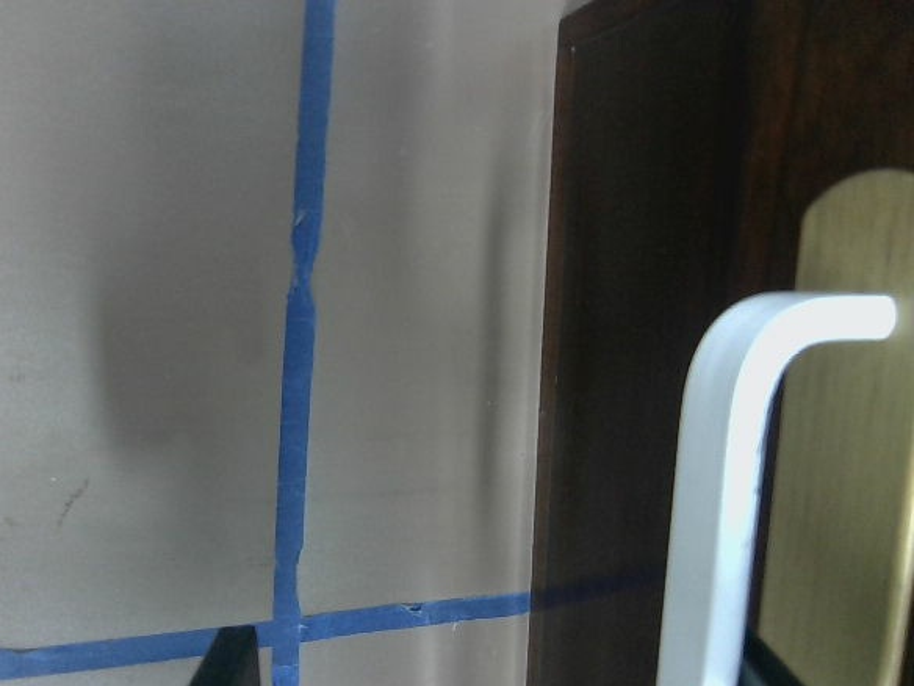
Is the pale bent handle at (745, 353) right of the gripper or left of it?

right

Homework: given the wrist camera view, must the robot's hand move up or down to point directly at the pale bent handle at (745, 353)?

up

